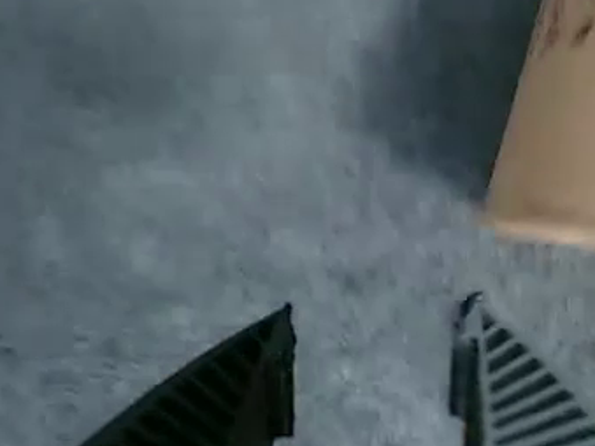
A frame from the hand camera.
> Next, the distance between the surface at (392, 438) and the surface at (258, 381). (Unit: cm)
10.5 cm.
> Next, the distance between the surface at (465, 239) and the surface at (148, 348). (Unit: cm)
9.3 cm.
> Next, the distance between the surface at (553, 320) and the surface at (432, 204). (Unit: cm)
4.3 cm.
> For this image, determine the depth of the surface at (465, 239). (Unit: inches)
8.0 in.
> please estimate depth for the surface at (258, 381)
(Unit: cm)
11.9 cm.
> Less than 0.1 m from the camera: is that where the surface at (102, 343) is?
No.
